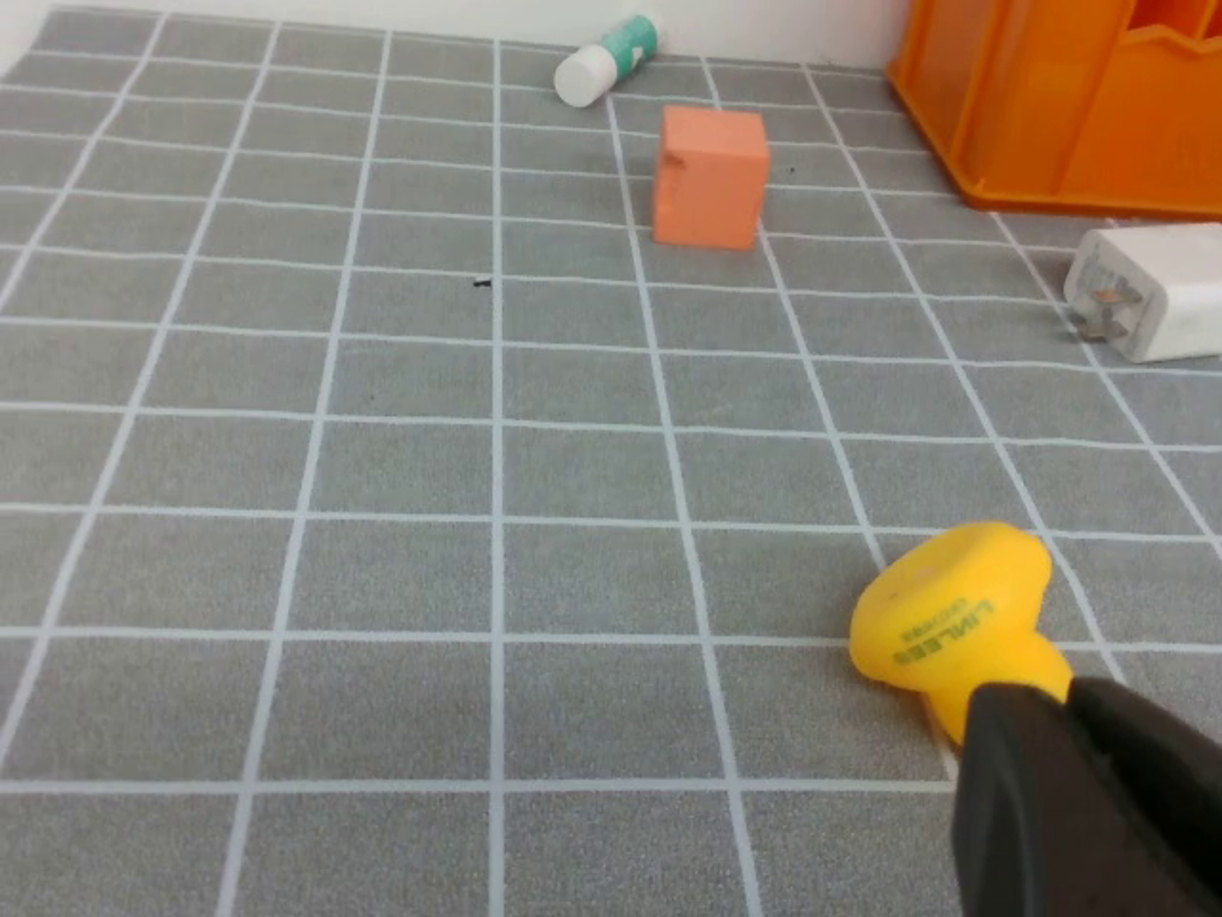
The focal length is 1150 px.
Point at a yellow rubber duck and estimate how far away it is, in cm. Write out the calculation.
Location: (944, 625)
Endpoints: (864, 674), (1041, 601)
Apparent size = sqrt((1041 - 864)^2 + (674 - 601)^2) = 191 px
True size ≈ 3.9 cm
Distance = focal length * true size / apparent size = 1150 * 3.9 / 191 = 23.5 cm
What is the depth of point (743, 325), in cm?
38.1
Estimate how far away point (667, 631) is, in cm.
27.1
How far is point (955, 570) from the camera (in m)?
0.24
